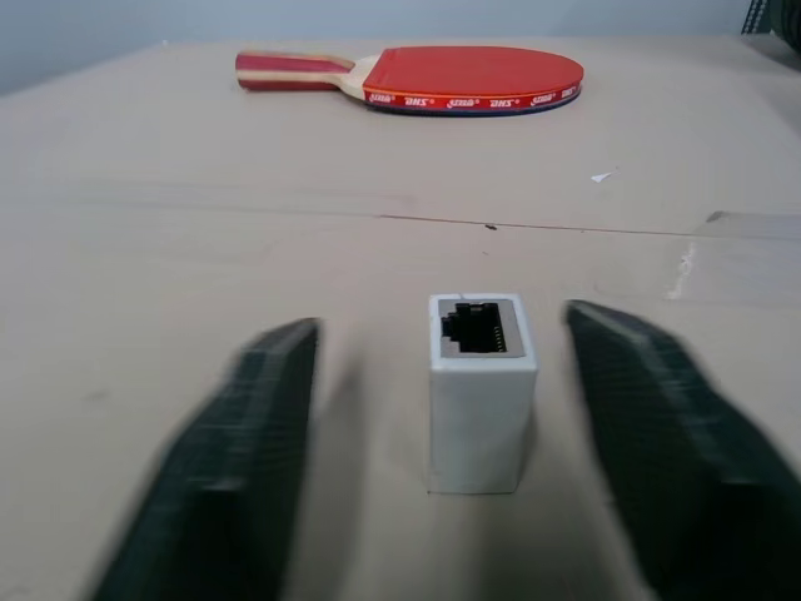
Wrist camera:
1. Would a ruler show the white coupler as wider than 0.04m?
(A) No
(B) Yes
A
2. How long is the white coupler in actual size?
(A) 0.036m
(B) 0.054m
A
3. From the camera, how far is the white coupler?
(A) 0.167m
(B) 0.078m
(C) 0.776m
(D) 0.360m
B
